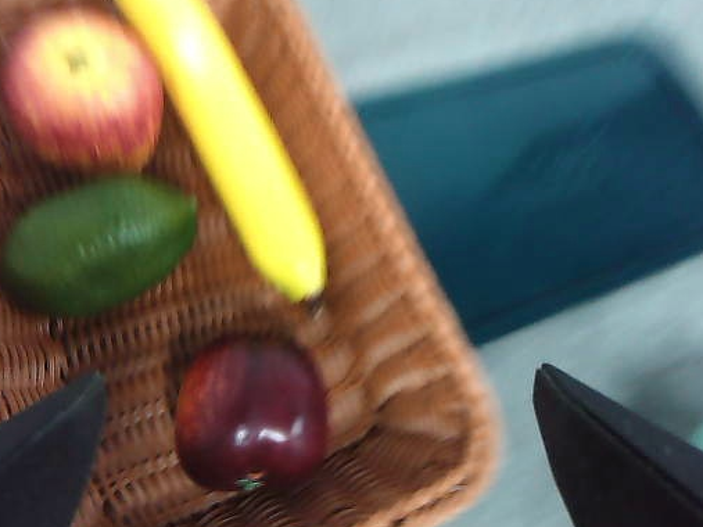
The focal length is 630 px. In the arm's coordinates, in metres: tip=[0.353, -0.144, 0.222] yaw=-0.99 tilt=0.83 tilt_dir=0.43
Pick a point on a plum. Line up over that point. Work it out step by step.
Plum: pixel (253, 411)
Spot straight below the gripper: (271, 465)
Error right in the image ~ -0.008 m
Error up in the image ~ 0.019 m
Image right, in the arm's axes = (cos(yaw), sin(yaw)) = (cos(-0.99), sin(-0.99)) = (0.549, -0.836)
Image up, in the arm's axes = (-sin(yaw), cos(yaw)) = (0.836, 0.549)
Move = error right * image right + error up * image up = -0.008 * (0.549, -0.836) + 0.019 * (0.836, 0.549) = (0.011, 0.017) m
New position = tip + move = (0.353, -0.144) + (0.011, 0.017) = (0.364, -0.127) m
Distance to move = sqrt(0.011**2 + 0.017**2) = 0.02025 m
Lined up before the move (within 0.02 m)? 0.02025 >= 0.02, so no
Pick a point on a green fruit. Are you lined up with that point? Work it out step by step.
Green fruit: pixel (97, 246)
Spot straight below the gripper: (271, 465)
Error right in the image ~ -0.075 m
Error up in the image ~ 0.085 m
Image right, in the arm's axes = (cos(yaw), sin(yaw)) = (cos(-0.99), sin(-0.99)) = (0.549, -0.836)
Image up, in the arm's axes = (-sin(yaw), cos(yaw)) = (0.836, 0.549)
Move = error right * image right + error up * image up = -0.075 * (0.549, -0.836) + 0.085 * (0.836, 0.549) = (0.030, 0.109) m
New position = tip + move = (0.353, -0.144) + (0.030, 0.109) = (0.383, -0.035) m
Distance to move = sqrt(0.030**2 + 0.109**2) = 0.113 m
Lined up (within 0.02 m)? 0.113 >= 0.02, so no
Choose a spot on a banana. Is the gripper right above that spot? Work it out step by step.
Banana: pixel (217, 111)
Spot straight below the gripper: (271, 465)
Error right in the image ~ -0.031 m
Error up in the image ~ 0.160 m
Image right, in the arm's axes = (cos(yaw), sin(yaw)) = (cos(-0.99), sin(-0.99)) = (0.549, -0.836)
Image up, in the arm's axes = (-sin(yaw), cos(yaw)) = (0.836, 0.549)
Move = error right * image right + error up * image up = -0.031 * (0.549, -0.836) + 0.160 * (0.836, 0.549) = (0.117, 0.114) m
New position = tip + move = (0.353, -0.144) + (0.117, 0.114) = (0.470, -0.030) m
Distance to move = sqrt(0.117**2 + 0.114**2) = 0.163 m
Lined up (within 0.02 m)? 0.163 >= 0.02, so no
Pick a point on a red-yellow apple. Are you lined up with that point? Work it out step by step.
Red-yellow apple: pixel (85, 89)
Spot straight below the gripper: (271, 465)
Error right in the image ~ -0.086 m
Error up in the image ~ 0.150 m
Image right, in the arm's axes = (cos(yaw), sin(yaw)) = (cos(-0.99), sin(-0.99)) = (0.549, -0.836)
Image up, in the arm's axes = (-sin(yaw), cos(yaw)) = (0.836, 0.549)
Move = error right * image right + error up * image up = -0.086 * (0.549, -0.836) + 0.150 * (0.836, 0.549) = (0.078, 0.154) m
New position = tip + move = (0.353, -0.144) + (0.078, 0.154) = (0.431, 0.010) m
Distance to move = sqrt(0.078**2 + 0.154**2) = 0.173 m
Lined up (within 0.02 m)? 0.173 >= 0.02, so no
